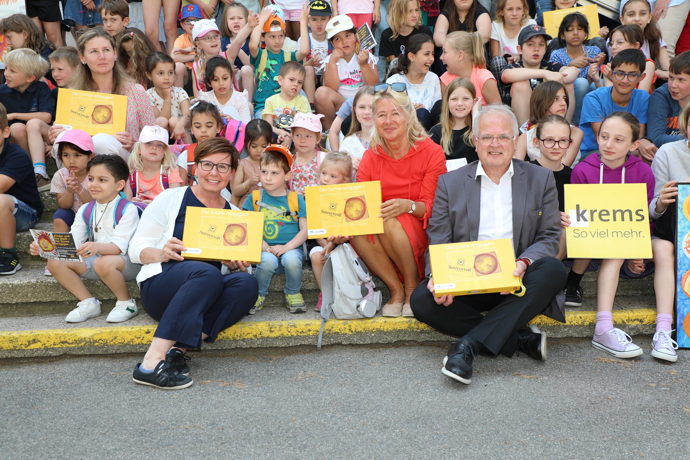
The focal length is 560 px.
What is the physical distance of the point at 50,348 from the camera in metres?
3.77

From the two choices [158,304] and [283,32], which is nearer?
[158,304]

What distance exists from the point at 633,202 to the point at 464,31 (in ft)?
10.1

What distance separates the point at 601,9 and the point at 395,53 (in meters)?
3.13

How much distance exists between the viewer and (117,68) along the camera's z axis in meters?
5.41

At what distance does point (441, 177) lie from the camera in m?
3.92

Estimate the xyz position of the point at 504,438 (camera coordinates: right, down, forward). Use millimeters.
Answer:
(789, 1035, 2758)

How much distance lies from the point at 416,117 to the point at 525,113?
2.29 m

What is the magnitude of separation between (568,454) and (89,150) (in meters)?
4.13

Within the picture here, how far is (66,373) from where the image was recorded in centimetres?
356

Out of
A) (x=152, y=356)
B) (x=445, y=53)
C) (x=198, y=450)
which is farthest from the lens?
(x=445, y=53)

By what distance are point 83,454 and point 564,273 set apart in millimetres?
2900

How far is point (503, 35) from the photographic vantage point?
6.92m

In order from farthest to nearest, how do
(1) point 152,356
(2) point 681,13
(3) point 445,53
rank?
(2) point 681,13 > (3) point 445,53 > (1) point 152,356

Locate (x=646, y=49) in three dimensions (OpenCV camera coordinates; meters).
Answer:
(3.61, -2.16, 6.66)

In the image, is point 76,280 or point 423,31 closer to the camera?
point 76,280

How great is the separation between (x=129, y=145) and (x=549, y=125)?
361 centimetres

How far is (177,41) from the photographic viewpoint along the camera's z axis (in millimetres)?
6699

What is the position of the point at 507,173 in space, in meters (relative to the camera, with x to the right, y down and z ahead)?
(1.11, -0.39, 3.80)

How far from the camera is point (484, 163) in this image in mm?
3775

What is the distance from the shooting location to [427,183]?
416cm

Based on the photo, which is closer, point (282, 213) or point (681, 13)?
point (282, 213)

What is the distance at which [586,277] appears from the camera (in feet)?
14.5
